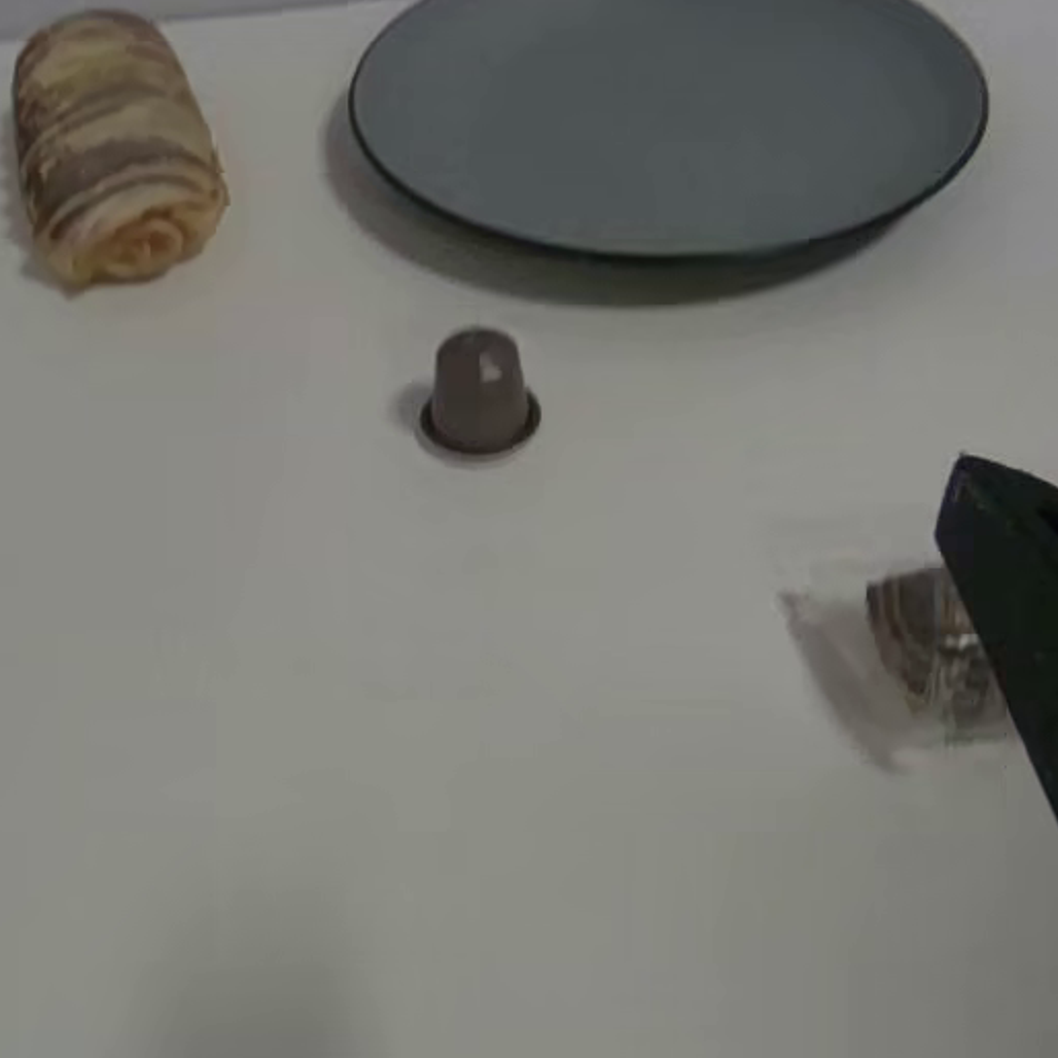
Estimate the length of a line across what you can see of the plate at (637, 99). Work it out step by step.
Actual size ≈ 21.9 cm
Edges: (350, 100), (986, 100)
Size in the image = 986 - 350 = 636 px
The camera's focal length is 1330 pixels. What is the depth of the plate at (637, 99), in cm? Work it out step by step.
Distance = focal length · actual size / size in the image = 1330 · 21.9 / 636 = 45.8 cm
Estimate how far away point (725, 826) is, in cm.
30.0
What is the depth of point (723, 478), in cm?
37.0
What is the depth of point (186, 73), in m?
0.505
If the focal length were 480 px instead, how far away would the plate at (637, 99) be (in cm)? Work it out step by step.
Distance = focal length · actual size / size in the image = 480 · 21.9 / 636 = 16.5 cm
